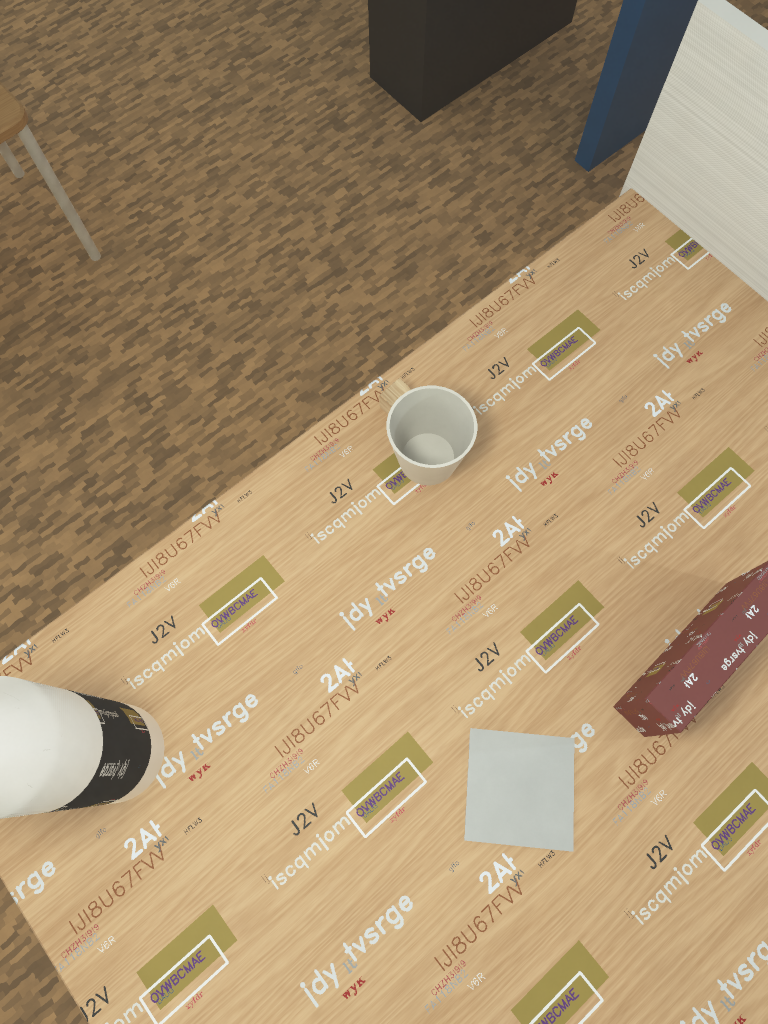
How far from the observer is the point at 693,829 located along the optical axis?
659mm

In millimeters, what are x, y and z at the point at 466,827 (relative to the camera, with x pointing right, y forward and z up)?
(74, 658, -283)

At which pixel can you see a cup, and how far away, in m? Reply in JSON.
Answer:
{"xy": [431, 432], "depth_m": 0.782}

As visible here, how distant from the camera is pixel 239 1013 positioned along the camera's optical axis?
0.615 meters

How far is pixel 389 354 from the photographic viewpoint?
1885mm

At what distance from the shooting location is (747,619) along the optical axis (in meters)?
0.627

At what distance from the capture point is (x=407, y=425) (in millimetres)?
757

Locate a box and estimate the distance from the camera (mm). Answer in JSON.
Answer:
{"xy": [700, 658], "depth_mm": 617}

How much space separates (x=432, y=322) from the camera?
6.283 feet

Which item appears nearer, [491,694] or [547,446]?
[491,694]

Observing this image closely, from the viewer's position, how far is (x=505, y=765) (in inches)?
26.57

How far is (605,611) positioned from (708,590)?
0.106m

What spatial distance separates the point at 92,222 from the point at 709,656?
2.002 metres

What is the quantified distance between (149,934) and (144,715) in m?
0.184

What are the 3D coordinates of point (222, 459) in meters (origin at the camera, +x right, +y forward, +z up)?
(-0.395, 1.792, 0.128)

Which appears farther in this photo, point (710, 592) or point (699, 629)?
point (710, 592)

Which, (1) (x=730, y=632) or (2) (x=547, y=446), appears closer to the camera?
(1) (x=730, y=632)

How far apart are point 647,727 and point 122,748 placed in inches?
17.66

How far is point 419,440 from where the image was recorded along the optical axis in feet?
2.565
